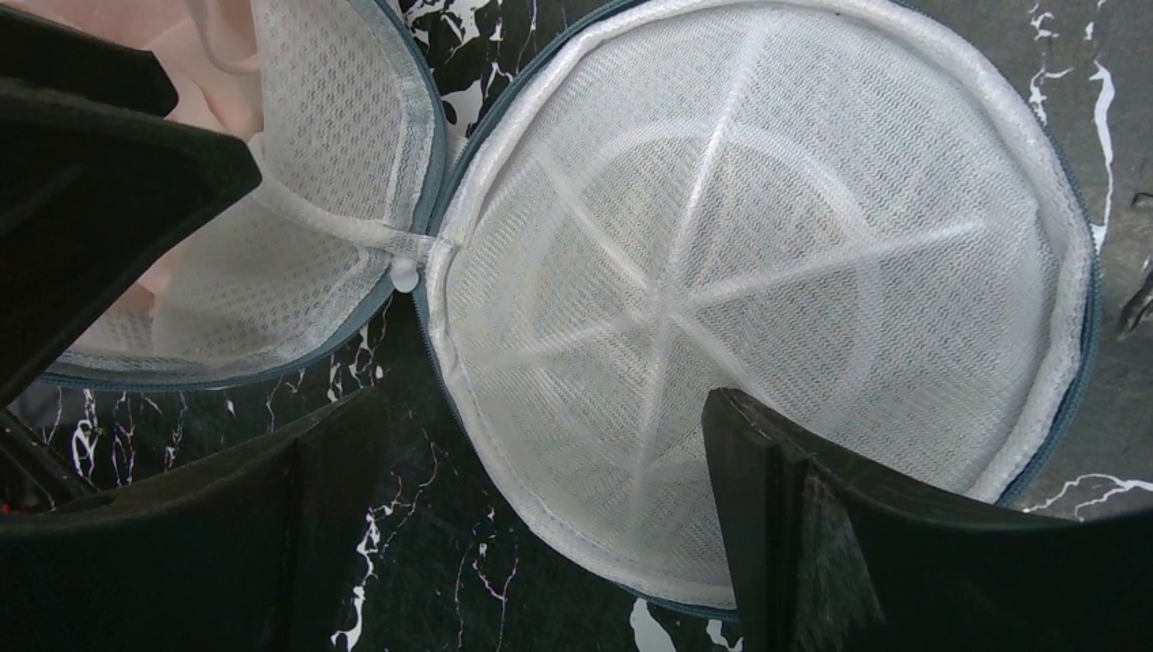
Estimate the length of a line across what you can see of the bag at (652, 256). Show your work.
Physical span ≈ 19.7 cm
Edge pixels: (264, 117), (1073, 408)
Span in pixels = √((1073 - 264)² + (408 - 117)²) = 860 px
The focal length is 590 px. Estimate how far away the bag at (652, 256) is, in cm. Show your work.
Distance from the camera = focal length × physical span / span in pixels = 590 × 19.7 / 860 = 13.5 cm
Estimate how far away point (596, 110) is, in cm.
16.0
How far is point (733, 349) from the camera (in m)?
0.150
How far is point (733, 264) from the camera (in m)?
0.148
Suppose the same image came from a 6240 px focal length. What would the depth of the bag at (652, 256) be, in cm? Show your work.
Distance from the camera = focal length × physical span / span in pixels = 6240 × 19.7 / 860 = 142.9 cm
